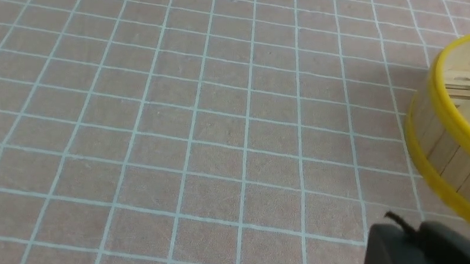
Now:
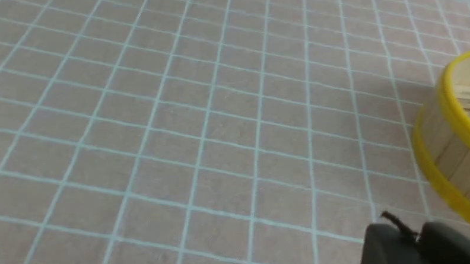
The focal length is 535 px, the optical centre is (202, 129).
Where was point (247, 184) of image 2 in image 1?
[236, 187]
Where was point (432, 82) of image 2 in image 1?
[427, 65]
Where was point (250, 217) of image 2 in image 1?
[238, 223]
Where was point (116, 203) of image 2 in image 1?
[103, 215]
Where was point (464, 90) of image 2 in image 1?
[459, 75]
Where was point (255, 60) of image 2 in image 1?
[243, 51]
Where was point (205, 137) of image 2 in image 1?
[193, 139]
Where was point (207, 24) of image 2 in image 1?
[195, 14]
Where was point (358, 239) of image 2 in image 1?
[350, 241]
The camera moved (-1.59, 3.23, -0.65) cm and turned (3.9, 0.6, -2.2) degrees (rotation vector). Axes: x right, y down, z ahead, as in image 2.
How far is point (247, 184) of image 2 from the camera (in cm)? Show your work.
In image 1: (236, 187)
Lens distortion: small
Corrected for the turn = (236, 187) rotated by (-3.9, -0.6, 2.2) degrees = (228, 225)
Shift in y = 225 - 184 = 41 px
Pixels from centre = 225 - 129 = 96 px
Depth = (focal length * move down - pixels from centre * move ahead) / shift = (535 * 3.23 - 96 * (-0.65)) / 41 = (1728.05 - (-62.4)) / 41 = 1790.45 / 41 = 43.7 cm
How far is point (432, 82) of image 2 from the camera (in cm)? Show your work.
In image 1: (427, 65)
Lens distortion: small
Corrected for the turn = (427, 65) rotated by (-3.9, -0.6, 2.2) degrees = (421, 110)
Shift in y = 110 - 82 = 28 px
Pixels from centre = 110 - 129 = -19 px
Depth = (focal length * move down - pixels from centre * move ahead) / shift = (535 * 3.23 - (-19) * (-0.65)) / 28 = (1728.05 - 12.35) / 28 = 1715.7 / 28 = 61.3 cm
